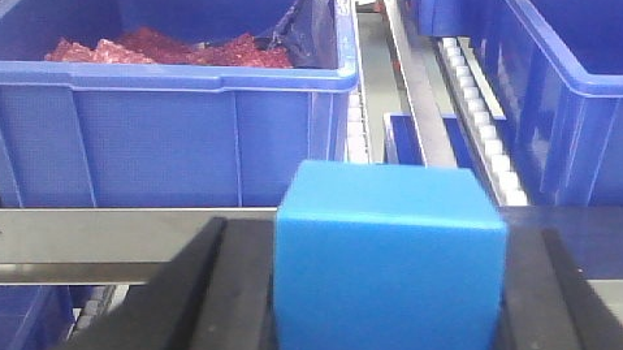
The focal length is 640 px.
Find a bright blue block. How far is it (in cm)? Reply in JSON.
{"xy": [390, 297], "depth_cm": 9.5}
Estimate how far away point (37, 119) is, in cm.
55.5
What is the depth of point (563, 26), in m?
1.037
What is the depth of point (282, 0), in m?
0.972
